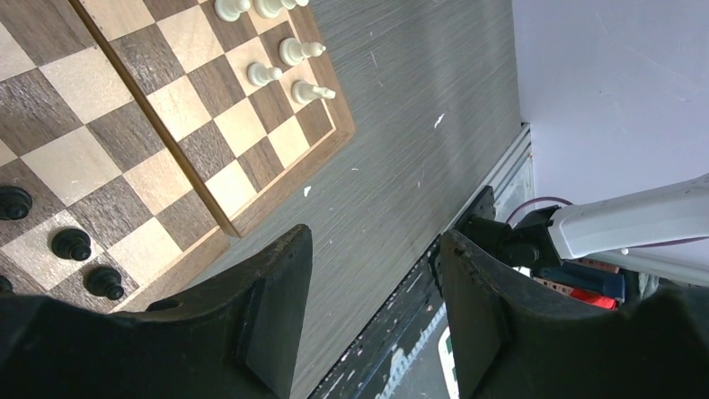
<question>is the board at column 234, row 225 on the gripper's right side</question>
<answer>No</answer>
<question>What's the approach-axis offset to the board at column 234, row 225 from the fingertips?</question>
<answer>Approximately 6.9 cm</answer>
